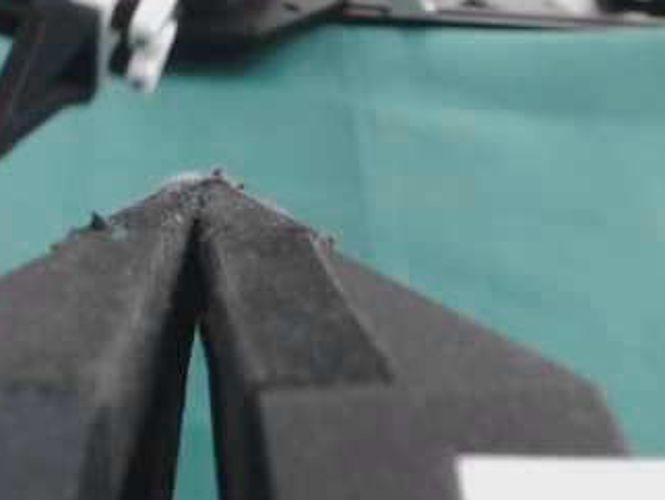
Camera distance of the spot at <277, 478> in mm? Its depth is about 59 millimetres.
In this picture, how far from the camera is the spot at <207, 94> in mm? 698 millimetres, roughly.
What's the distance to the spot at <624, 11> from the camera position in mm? I'd estimate 851 millimetres.
